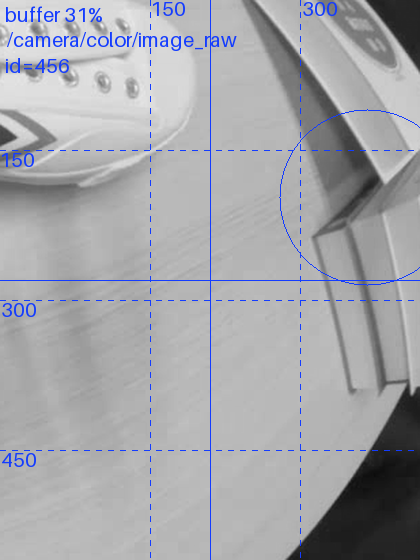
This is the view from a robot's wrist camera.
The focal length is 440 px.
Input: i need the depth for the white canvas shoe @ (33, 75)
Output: about 13.4 cm
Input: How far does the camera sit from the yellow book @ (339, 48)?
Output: about 31.4 cm
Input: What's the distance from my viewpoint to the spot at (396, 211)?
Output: about 31.3 cm
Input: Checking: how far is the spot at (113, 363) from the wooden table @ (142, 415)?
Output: about 4.3 cm
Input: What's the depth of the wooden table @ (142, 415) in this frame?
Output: about 27.1 cm
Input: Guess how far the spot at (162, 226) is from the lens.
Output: about 28.5 cm
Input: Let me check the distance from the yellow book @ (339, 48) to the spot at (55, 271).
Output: about 30.1 cm
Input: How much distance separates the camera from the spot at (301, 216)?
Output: about 38.5 cm
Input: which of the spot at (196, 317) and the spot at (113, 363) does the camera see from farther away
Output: the spot at (196, 317)
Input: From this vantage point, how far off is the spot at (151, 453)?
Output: about 27.6 cm
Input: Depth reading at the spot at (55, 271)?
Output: about 23.4 cm
